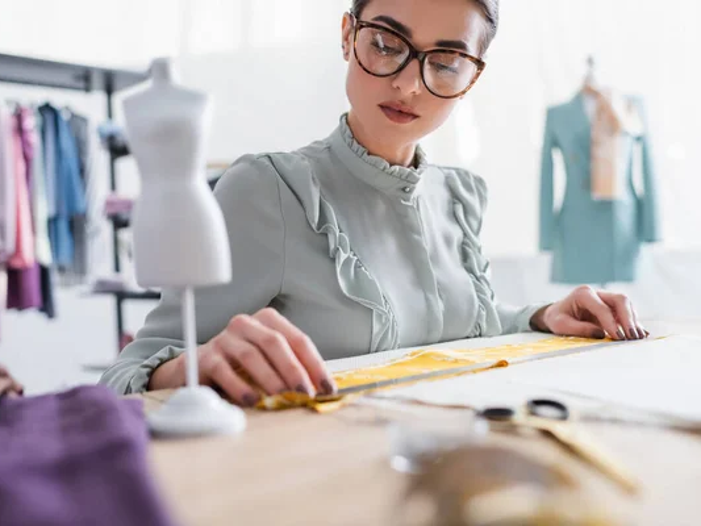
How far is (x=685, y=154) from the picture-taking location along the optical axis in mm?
2897

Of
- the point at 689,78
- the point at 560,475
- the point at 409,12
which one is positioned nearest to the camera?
the point at 560,475

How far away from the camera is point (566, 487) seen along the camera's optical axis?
347mm

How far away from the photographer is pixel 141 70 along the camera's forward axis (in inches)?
132

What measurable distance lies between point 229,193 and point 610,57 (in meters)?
2.52

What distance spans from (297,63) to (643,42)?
1793 millimetres

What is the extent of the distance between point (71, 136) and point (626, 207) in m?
2.49

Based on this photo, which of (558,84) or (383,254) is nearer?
(383,254)

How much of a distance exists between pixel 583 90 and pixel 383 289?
2.23 metres

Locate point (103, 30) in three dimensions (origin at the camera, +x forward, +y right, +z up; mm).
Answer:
(4040, -1437, 1349)

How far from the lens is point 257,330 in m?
0.64

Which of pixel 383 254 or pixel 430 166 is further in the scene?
pixel 430 166

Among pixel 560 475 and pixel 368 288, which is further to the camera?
pixel 368 288

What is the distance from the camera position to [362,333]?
41.1 inches

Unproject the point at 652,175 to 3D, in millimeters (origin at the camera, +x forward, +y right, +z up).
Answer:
(2931, 1265, 366)

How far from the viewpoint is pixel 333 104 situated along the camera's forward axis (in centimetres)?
386

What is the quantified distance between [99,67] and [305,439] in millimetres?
3060

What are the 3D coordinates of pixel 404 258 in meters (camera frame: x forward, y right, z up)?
(1.19, 0.09, 0.01)

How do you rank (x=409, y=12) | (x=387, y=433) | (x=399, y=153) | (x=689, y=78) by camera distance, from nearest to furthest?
(x=387, y=433) → (x=409, y=12) → (x=399, y=153) → (x=689, y=78)

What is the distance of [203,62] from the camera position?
13.0ft

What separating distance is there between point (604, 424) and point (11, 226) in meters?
2.80

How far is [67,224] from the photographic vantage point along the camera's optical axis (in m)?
3.22

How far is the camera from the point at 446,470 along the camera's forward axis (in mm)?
367
